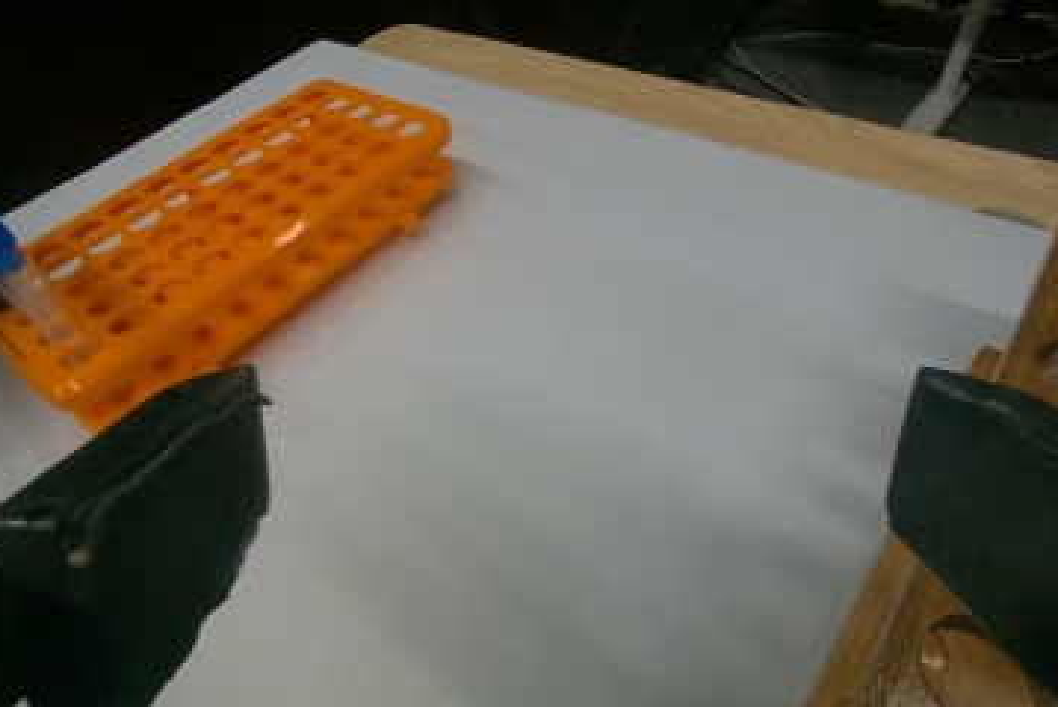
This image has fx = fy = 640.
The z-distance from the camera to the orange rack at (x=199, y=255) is 31 cm.
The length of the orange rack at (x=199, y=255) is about 24 cm.
